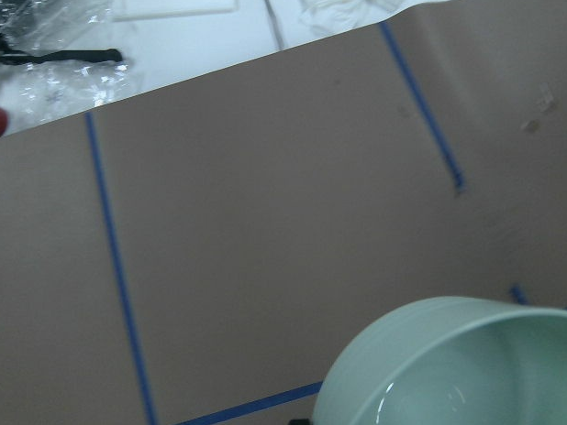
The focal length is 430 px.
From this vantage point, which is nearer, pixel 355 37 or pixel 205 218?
pixel 205 218

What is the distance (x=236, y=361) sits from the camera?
1.455 ft

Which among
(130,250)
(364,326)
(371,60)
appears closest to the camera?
(364,326)

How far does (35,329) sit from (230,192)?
0.872ft

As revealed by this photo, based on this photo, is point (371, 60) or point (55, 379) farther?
point (371, 60)

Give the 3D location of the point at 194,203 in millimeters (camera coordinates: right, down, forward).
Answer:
(-104, -10, 499)

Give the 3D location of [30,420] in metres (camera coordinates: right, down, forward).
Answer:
(-0.267, 0.221, 0.446)

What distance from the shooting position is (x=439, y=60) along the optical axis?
521mm

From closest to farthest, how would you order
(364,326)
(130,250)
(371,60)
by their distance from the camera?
(364,326), (130,250), (371,60)

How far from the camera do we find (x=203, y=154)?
517 mm

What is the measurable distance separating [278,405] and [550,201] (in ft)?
1.177

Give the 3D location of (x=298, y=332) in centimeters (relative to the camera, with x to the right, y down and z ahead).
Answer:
(1.6, 12.6, 44.6)

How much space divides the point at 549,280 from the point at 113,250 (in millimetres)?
473

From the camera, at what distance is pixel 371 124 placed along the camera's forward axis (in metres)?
0.507

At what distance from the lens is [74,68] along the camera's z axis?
686 millimetres

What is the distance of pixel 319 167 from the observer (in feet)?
1.632

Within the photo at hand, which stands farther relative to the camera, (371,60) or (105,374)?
(371,60)

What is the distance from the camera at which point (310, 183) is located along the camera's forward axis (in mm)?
493

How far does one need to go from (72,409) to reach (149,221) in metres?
0.215

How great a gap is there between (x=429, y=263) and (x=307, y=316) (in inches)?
5.56

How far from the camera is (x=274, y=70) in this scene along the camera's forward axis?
1.778 feet

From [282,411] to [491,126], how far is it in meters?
0.387

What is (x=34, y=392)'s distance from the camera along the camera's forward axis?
454 mm
